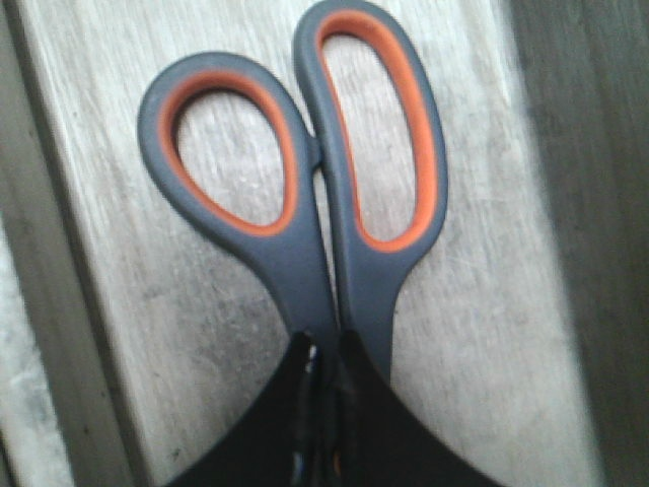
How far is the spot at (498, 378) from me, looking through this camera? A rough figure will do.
6 inches

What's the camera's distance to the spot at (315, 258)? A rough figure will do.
5 inches

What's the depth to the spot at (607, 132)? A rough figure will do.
6 inches

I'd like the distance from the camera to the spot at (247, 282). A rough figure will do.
5 inches

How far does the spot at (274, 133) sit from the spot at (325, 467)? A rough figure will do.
3 inches

